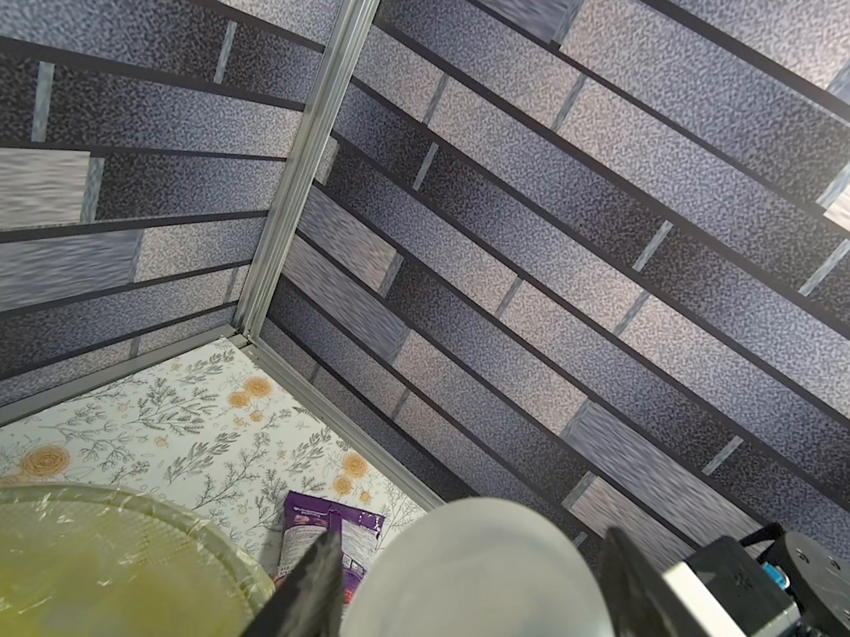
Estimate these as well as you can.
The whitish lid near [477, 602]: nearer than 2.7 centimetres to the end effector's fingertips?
Yep

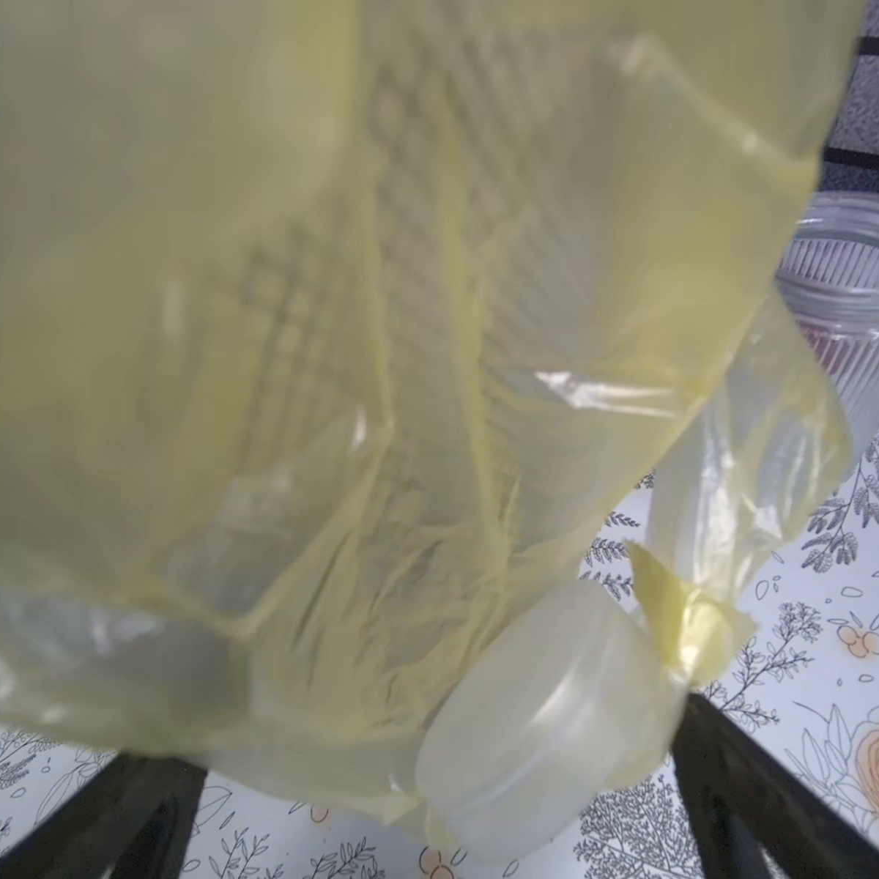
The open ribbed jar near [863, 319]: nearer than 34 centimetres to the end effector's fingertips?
Yep

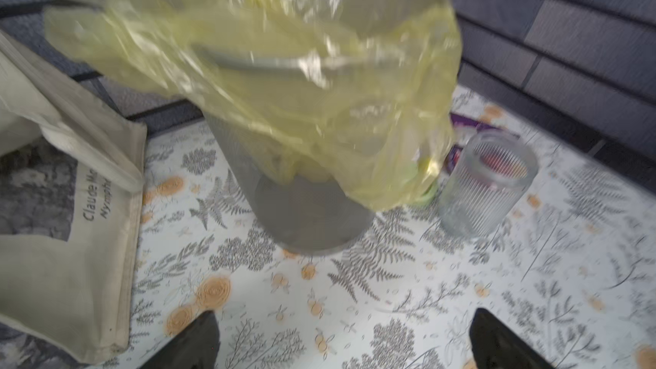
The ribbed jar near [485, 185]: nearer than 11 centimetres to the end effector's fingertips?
Nope

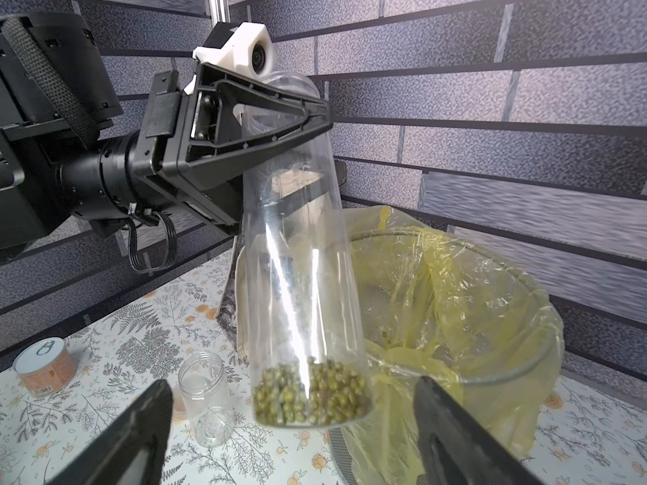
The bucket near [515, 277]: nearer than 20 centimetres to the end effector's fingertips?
Nope

